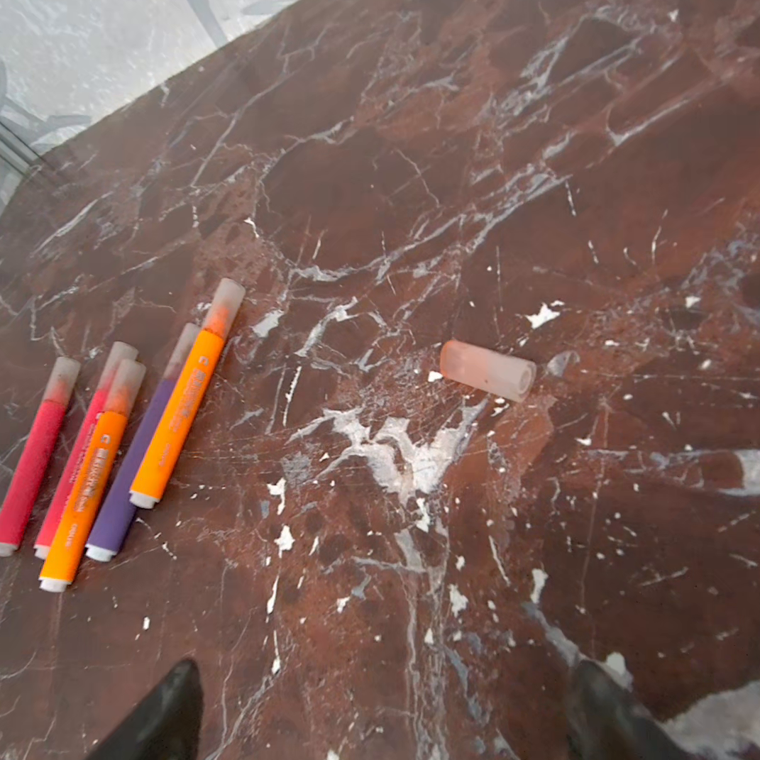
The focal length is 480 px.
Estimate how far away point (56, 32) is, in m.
0.566
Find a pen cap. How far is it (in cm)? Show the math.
Position in the image: (228, 296)
Endpoints: (212, 332), (235, 282)
Size in pixels = sqrt((235 - 212)^2 + (332 - 282)^2) = 55 px
Physical size ≈ 3.3 cm
Distance = focal length * physical size / size in pixels = 480 * 3.3 / 55 = 28.8 cm
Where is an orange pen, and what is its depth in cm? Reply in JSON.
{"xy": [76, 521], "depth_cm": 27.1}
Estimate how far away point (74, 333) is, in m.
0.395
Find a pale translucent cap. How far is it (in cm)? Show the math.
Position in the image: (478, 367)
Endpoints: (440, 356), (532, 384)
Size in pixels = sqrt((532 - 440)^2 + (384 - 356)^2) = 96 px
Physical size ≈ 3.8 cm
Distance = focal length * physical size / size in pixels = 480 * 3.8 / 96 = 19.0 cm
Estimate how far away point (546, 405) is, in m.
0.182
